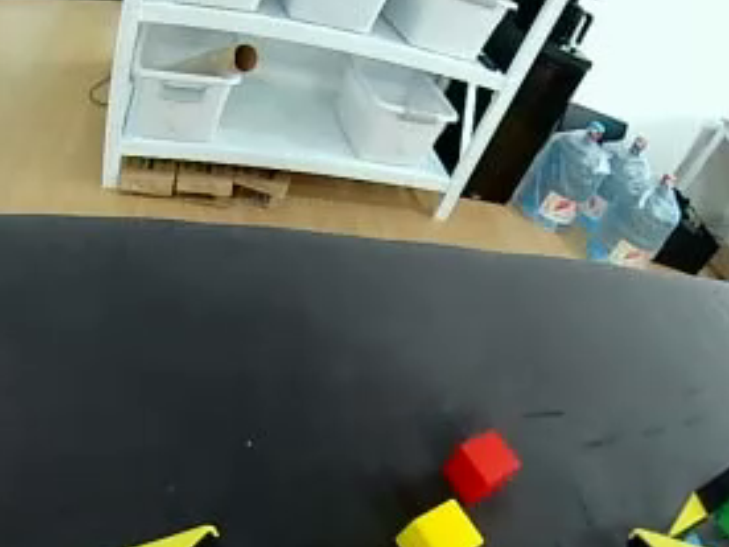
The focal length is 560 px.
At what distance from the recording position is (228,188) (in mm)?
1644

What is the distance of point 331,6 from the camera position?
1.346 m

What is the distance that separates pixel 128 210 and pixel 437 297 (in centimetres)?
133.2

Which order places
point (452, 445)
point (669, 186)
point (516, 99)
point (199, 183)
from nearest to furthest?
1. point (452, 445)
2. point (199, 183)
3. point (516, 99)
4. point (669, 186)

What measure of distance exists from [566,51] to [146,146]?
139.6cm

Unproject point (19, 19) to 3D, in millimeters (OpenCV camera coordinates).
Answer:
(-1785, -1338, 2243)

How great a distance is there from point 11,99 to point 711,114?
333.3cm

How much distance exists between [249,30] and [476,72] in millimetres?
675

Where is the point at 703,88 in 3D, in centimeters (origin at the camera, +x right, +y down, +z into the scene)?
(175.4, -103.9, 244.2)

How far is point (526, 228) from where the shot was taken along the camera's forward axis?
216.7 centimetres

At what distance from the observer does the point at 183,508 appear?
258mm

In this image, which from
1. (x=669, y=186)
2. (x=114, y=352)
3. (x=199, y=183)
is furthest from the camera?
(x=669, y=186)

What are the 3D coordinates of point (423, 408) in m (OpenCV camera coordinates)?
(0.039, 0.089, 0.361)

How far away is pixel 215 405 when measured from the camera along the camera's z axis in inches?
12.21

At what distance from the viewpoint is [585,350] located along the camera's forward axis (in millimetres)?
469

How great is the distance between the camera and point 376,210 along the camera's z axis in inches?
74.57

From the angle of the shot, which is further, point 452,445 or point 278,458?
point 452,445

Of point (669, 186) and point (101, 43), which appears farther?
point (101, 43)

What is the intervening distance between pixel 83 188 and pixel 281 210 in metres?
0.630

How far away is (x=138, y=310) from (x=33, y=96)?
1.987 m

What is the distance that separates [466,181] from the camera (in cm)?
192.1

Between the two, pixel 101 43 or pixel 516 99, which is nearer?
pixel 516 99

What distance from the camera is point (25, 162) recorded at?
153.3 centimetres
